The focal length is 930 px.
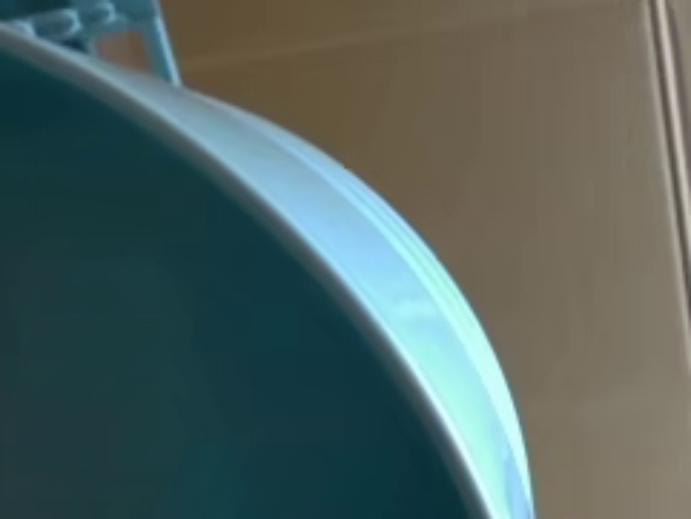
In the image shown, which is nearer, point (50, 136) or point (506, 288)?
point (50, 136)

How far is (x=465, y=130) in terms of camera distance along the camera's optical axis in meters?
0.833

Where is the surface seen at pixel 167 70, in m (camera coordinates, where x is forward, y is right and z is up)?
(0.524, -0.092, 0.102)

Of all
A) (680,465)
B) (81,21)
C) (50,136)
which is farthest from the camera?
(680,465)

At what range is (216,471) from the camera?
0.439 feet

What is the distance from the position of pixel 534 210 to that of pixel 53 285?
744 millimetres

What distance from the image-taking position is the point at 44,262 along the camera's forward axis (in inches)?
5.13

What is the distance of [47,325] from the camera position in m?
0.134

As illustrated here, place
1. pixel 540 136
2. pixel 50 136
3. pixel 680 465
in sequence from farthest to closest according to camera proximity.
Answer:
pixel 680 465 → pixel 540 136 → pixel 50 136

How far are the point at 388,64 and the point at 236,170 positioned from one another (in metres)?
0.768

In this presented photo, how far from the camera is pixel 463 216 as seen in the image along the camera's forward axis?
33.44 inches

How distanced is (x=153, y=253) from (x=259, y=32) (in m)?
0.733

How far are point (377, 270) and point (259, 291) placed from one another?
3.7 cm

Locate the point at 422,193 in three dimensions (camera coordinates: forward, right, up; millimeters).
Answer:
(848, 72, 60)

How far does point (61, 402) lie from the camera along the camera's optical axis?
137 mm

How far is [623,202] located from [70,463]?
2.493ft

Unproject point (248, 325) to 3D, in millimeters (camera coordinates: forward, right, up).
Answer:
(123, -12, -8)

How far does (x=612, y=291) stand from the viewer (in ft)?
2.801

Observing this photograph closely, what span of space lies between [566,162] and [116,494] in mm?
741

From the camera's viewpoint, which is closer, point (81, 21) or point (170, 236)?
point (170, 236)

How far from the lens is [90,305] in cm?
13.1

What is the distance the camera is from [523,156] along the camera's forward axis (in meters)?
0.834

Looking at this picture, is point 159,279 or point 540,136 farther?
point 540,136
